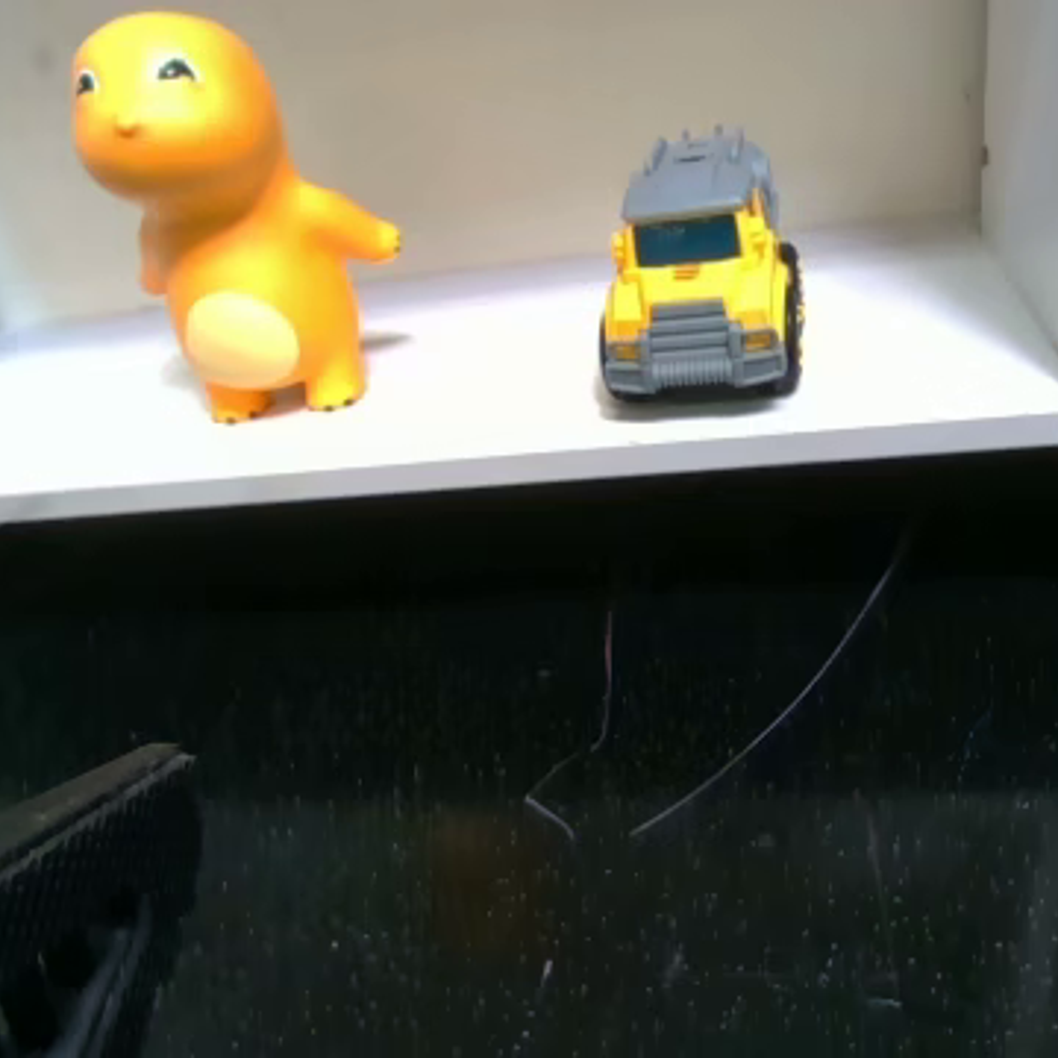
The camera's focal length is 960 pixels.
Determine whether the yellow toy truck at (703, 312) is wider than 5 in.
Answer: no
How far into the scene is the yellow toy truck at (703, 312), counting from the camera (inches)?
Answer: About 11.1 in from the camera.
